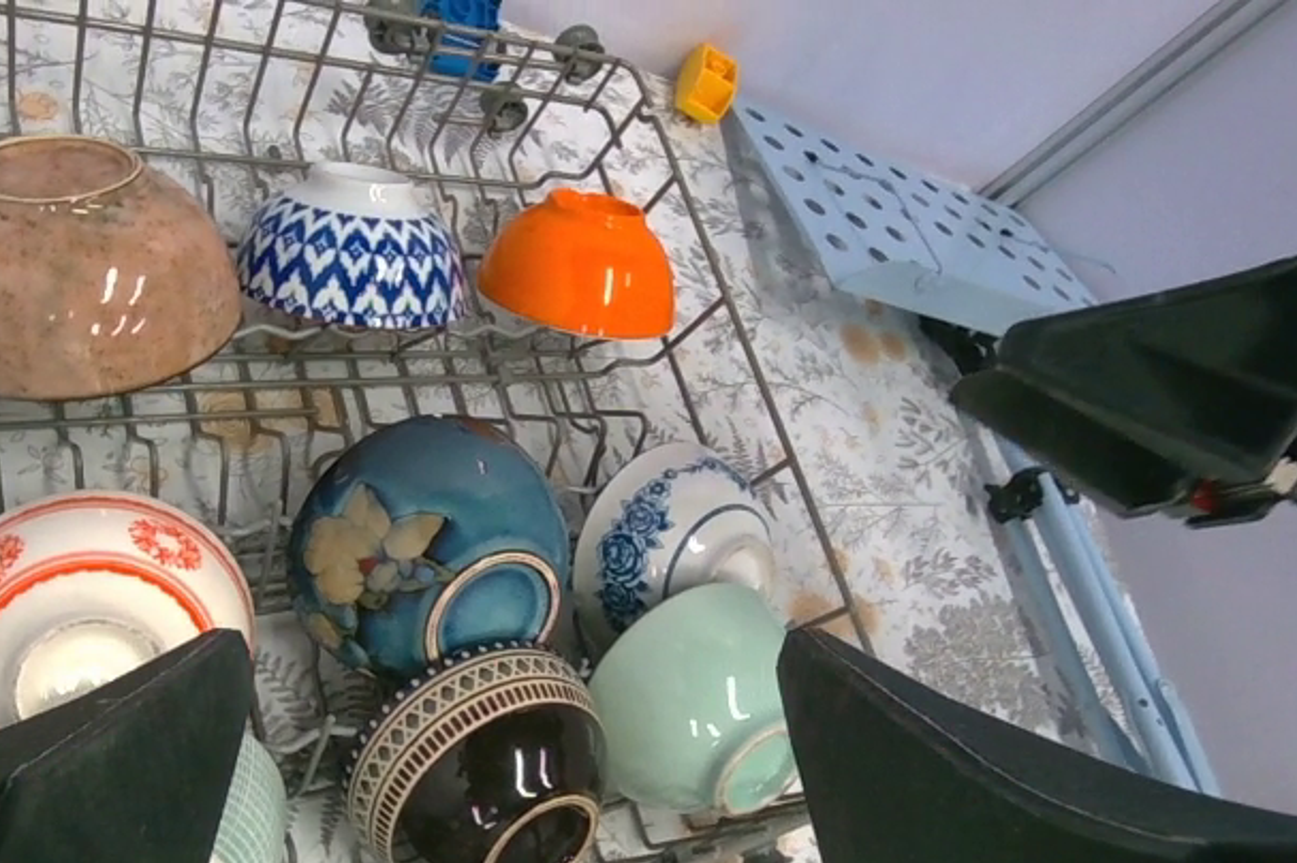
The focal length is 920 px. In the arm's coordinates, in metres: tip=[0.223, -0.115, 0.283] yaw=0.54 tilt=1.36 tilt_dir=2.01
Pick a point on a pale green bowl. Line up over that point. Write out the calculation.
Pale green bowl: pixel (689, 673)
Where the gripper would land: (206, 840)
Gap right in the picture ≈ 0.172 m
Gap up in the picture ≈ 0.068 m
Picture right, in the arm's axes = (cos(yaw), sin(yaw)) = (cos(0.54), sin(0.54)) = (0.858, 0.514)
Picture up, in the arm's axes = (-sin(yaw), cos(yaw)) = (-0.514, 0.858)
Move = gap right × picture right + gap up × picture up = 0.172 × (0.858, 0.514) + 0.068 × (-0.514, 0.858) = (0.113, 0.147) m
Goal = tip + move = (0.223, -0.115) + (0.113, 0.147) = (0.336, 0.032) m
Distance to move = √(0.113² + 0.147²) = 0.185 m
Lined up to begin with (within 0.02 m)? 0.185 ≥ 0.02, so no
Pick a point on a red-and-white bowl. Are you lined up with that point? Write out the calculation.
Red-and-white bowl: pixel (90, 582)
Where the gripper would land: (206, 840)
Gap right in the picture ≈ -0.064 m
Gap up in the picture ≈ 0.066 m
Picture right, in the arm's axes = (cos(yaw), sin(yaw)) = (cos(0.54), sin(0.54)) = (0.858, 0.514)
Picture up, in the arm's axes = (-sin(yaw), cos(yaw)) = (-0.514, 0.858)
Move = gap right × picture right + gap up × picture up = -0.064 × (0.858, 0.514) + 0.066 × (-0.514, 0.858) = (-0.089, 0.024) m
Goal = tip + move = (0.223, -0.115) + (-0.089, 0.024) = (0.134, -0.091) m
Distance to move = √((-0.089)² + 0.024²) = 0.092 m
Lined up (within 0.02 m)? 0.092 ≥ 0.02, so no
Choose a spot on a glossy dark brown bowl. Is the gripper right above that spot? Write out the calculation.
Glossy dark brown bowl: pixel (473, 785)
Where the gripper would land: (206, 840)
Gap right in the picture ≈ 0.073 m
Gap up in the picture ≈ 0.013 m
Picture right, in the arm's axes = (cos(yaw), sin(yaw)) = (cos(0.54), sin(0.54)) = (0.858, 0.514)
Picture up, in the arm's axes = (-sin(yaw), cos(yaw)) = (-0.514, 0.858)
Move = gap right × picture right + gap up × picture up = 0.073 × (0.858, 0.514) + 0.013 × (-0.514, 0.858) = (0.056, 0.049) m
Goal = tip + move = (0.223, -0.115) + (0.056, 0.049) = (0.279, -0.066) m
Distance to move = √(0.056² + 0.049²) = 0.074 m
Lined up (within 0.02 m)? 0.074 ≥ 0.02, so no
